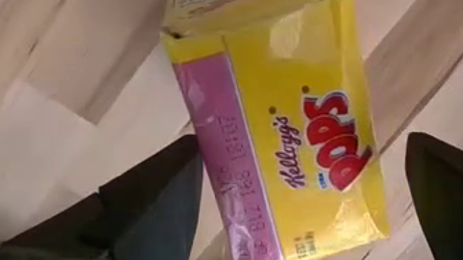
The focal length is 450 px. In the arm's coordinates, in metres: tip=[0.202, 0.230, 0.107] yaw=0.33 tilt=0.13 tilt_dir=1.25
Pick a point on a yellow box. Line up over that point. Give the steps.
Yellow box: at (256, 32)
Where the gripper would land: (312, 149)
Error right in the picture ≈ -0.014 m
Error up in the picture ≈ 0.029 m
Picture right, in the arm's axes = (cos(yaw), sin(yaw)) = (cos(0.33), sin(0.33)) = (0.946, 0.324)
Picture up, in the arm's axes = (-sin(yaw), cos(yaw)) = (-0.324, 0.946)
Move = error right · picture right + error up · picture up = -0.014 · (0.946, 0.324) + 0.029 · (-0.324, 0.946) = (-0.023, 0.023) m
Goal = tip + move = (0.202, 0.230) + (-0.023, 0.023) = (0.179, 0.253) m
Length of the move = √((-0.023)² + 0.023²) = 0.033 m
Lined up before moving (within 0.02 m)? 0.033 ≥ 0.02, so no
